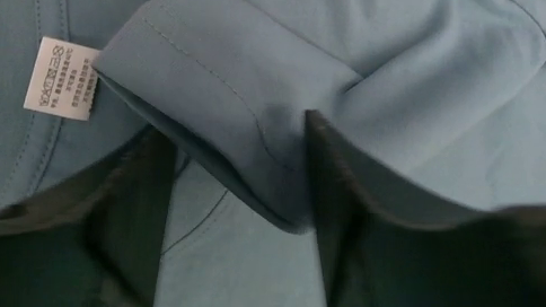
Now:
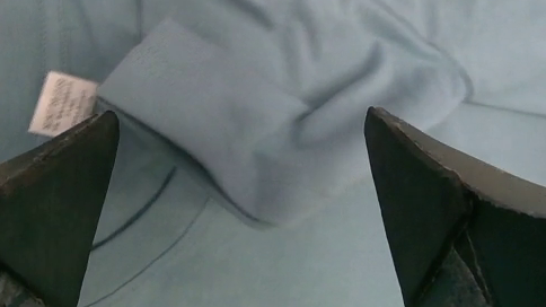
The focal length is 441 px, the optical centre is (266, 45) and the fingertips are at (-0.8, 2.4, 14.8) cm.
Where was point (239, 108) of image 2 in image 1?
[271, 81]
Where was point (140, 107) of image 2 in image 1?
[147, 84]
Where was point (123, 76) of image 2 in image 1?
[127, 43]
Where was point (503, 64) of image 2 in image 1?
out of view
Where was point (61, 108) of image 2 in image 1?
[60, 81]
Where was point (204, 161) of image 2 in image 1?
[225, 149]
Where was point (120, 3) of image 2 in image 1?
out of view
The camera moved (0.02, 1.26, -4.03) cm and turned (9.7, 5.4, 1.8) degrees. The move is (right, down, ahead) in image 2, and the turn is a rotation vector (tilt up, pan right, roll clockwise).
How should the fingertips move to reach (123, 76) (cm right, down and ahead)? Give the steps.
In image 1: (127, 43)
Lens distortion: small
Without the rotation = (127, 43) rotated by (-9.7, -5.4, -1.8) degrees = (78, 125)
Parallax in y = 125 − 76 = 49 px
Pixels from centre = 125 − 45 = 80 px
Depth = (focal length × move down − pixels from centre × move ahead) / parallax = (441 × 1.26 − 80 × (-4.03)) / 49 = (555.66 − (-322.4)) / 49 = 878.06 / 49 = 17.9 cm
Right of the camera = (x − centre x) × depth / focal length = (123 − 266) × 17.9 / 441 = -5.8 cm
Down from the camera = (y − centre y) × depth / focal length = (76 − 45) × 17.9 / 441 = 1.3 cm
Offset = (right, down, depth) − fingertips = (-5.8, 1.3, 17.9) − (-0.8, 2.4, 14.8) = (-5.0, -1.1, 3.1) cm
Would the fingertips close on that exact spot? no
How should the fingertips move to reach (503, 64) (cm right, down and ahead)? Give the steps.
In image 1: out of view, so can't triangulate
Depth by eye ≈ 32.1 cm
Right of the camera = (x − centre x) × depth / focal length = (503 − 266) × 32.1 / 441 = 17.3 cm
Down from the camera = (y − centre y) × depth / focal length = (64 − 45) × 32.1 / 441 = 1.4 cm
Offset = (right, down, depth) − fingertips = (17.3, 1.4, 32.1) − (-0.8, 2.4, 14.8) = (18.1, -1.0, 17.3) cm
Would the fingertips close on that exact spot? no
